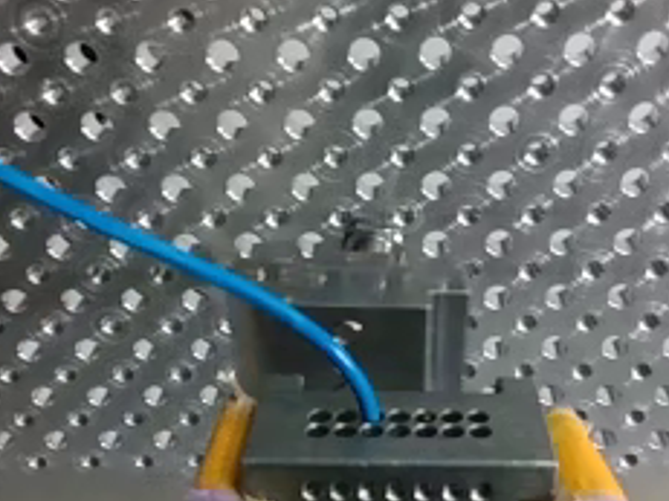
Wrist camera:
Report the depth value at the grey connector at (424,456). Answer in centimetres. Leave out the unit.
11.2

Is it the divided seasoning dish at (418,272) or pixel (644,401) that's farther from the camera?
no divided seasoning dish in view

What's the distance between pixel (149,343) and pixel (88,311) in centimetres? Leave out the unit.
2.3

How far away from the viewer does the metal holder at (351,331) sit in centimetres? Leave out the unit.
15.2

